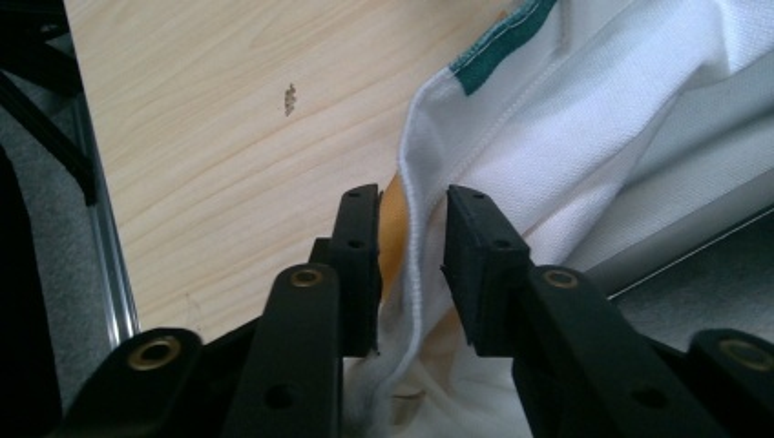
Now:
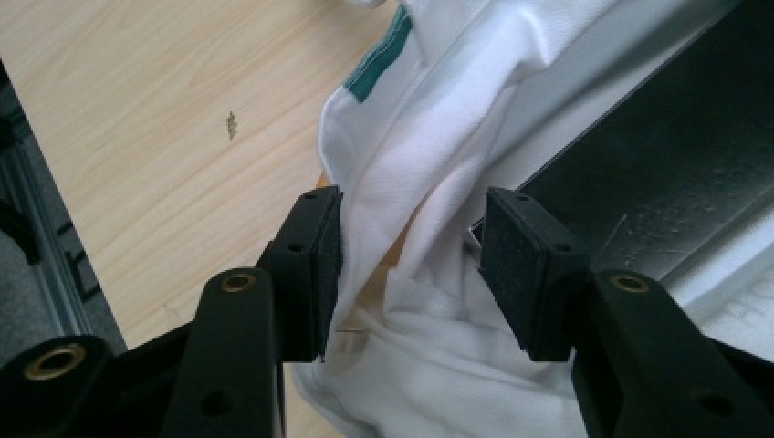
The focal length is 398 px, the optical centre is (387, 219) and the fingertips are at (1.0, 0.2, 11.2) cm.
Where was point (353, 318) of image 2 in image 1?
[410, 374]
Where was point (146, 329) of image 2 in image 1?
[163, 318]
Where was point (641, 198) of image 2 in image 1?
out of view
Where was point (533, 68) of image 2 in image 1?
[714, 75]
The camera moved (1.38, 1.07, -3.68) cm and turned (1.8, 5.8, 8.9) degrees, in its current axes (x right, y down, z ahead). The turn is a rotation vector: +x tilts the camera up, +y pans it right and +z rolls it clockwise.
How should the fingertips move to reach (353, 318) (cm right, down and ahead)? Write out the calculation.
In image 1: (410, 374)
Lens distortion: small
Without the rotation = (410, 374) rotated by (-1.8, -5.8, -8.9) degrees = (395, 386)
Parallax in y = 386 - 318 = 68 px
Pixels from centre = 386 - 219 = 167 px
Depth = (focal length * move down - pixels from centre * move ahead) / parallax = (398 * 1.07 - 167 * (-3.68)) / 68 = (425.86 - (-614.56)) / 68 = 1040.42 / 68 = 15.3 cm
Right of the camera = (x - centre x) * depth / focal length = (353 - 387) * 15.3 / 398 = -1.3 cm
Down from the camera = (y - centre y) * depth / focal length = (318 - 219) * 15.3 / 398 = 3.8 cm
Offset = (right, down, depth) - fingertips = (-1.3, 3.8, 15.3) - (1.0, 0.2, 11.2) = (-2.3, 3.6, 4.1) cm
Between the fingers? no
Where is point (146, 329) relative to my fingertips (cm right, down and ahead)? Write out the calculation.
In image 1: (163, 318)
Lens distortion: small
Without the rotation = (163, 318) rotated by (-1.8, -5.8, -8.9) degrees = (125, 378)
Parallax in y = 378 - 329 = 49 px
Pixels from centre = 378 - 219 = 159 px
Depth = (focal length * move down - pixels from centre * move ahead) / parallax = (398 * 1.07 - 159 * (-3.68)) / 49 = (425.86 - (-585.12)) / 49 = 1010.98 / 49 = 20.6 cm
Right of the camera ≈ -12.6 cm
Down from the camera ≈ 5.8 cm
Offset = (right, down, depth) - fingertips = (-12.6, 5.8, 20.6) - (1.0, 0.2, 11.2) = (-13.6, 5.6, 9.4) cm
Between the fingers? no
